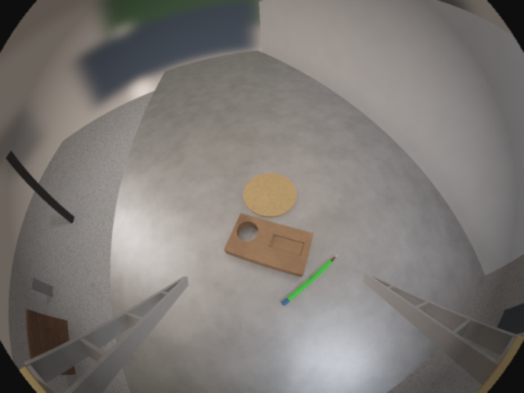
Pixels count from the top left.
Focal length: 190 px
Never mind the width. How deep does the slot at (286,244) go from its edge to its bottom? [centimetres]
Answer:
Roughly 0.4 centimetres
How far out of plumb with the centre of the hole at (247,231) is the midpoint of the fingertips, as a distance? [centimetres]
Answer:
Roughly 11.8 centimetres
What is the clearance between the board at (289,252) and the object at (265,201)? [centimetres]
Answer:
Roughly 1.5 centimetres
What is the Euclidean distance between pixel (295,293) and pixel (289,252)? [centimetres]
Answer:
Roughly 6.4 centimetres
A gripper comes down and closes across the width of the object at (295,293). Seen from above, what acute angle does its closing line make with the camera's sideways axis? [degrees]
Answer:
Roughly 56 deg
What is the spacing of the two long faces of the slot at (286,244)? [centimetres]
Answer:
Roughly 2.3 centimetres
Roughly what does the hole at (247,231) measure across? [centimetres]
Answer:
Roughly 3.5 centimetres
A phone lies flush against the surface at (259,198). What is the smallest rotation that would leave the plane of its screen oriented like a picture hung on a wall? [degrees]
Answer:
Roughly 90 deg
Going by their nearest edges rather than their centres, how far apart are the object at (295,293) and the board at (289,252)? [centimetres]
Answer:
Roughly 1.0 centimetres
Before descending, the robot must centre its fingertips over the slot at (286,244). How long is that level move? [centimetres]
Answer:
Roughly 8.8 centimetres
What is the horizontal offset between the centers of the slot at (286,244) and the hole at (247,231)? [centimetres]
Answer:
Roughly 6.7 centimetres
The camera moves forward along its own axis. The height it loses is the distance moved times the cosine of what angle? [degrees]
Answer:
Roughly 36 deg
